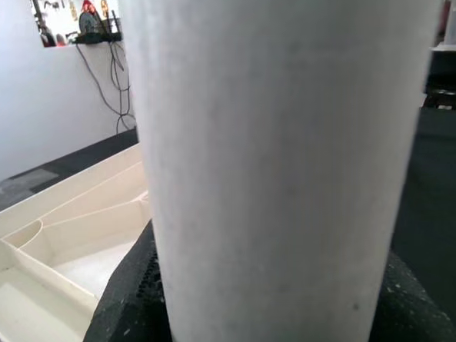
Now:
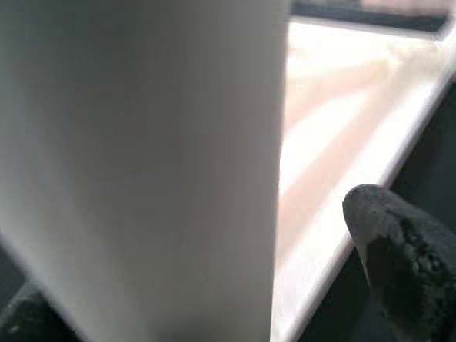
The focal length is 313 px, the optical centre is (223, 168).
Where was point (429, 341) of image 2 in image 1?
on the gripper
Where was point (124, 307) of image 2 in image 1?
out of view
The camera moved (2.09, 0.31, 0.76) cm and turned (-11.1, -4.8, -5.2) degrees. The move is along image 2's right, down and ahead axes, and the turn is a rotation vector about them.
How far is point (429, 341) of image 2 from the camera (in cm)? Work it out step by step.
In image 1: it moves with the camera, so can't triangulate
Depth ≈ 6.0 cm
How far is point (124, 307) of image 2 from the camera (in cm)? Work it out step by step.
In image 1: out of view, so can't triangulate
Depth ≈ 6.7 cm
